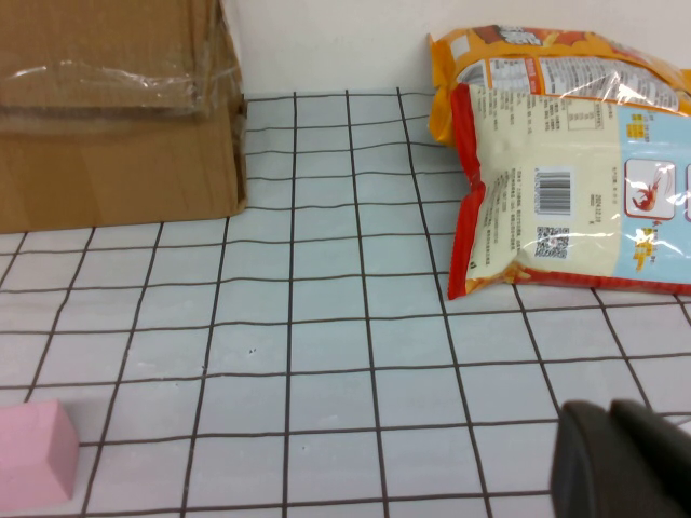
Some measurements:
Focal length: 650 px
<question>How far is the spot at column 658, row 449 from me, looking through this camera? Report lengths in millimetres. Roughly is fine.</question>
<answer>about 96 mm</answer>
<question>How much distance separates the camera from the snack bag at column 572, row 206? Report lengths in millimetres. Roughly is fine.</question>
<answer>about 400 mm</answer>
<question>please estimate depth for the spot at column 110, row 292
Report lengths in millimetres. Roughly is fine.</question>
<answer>about 433 mm</answer>
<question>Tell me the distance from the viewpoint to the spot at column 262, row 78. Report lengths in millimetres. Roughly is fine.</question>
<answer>about 611 mm</answer>
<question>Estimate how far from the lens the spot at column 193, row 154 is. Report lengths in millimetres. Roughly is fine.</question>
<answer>about 443 mm</answer>
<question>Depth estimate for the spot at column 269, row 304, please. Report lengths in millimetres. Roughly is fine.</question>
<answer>about 424 mm</answer>
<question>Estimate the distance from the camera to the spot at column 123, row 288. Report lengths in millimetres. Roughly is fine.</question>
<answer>about 435 mm</answer>
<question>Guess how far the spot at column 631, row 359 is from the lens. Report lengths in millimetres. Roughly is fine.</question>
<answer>about 393 mm</answer>
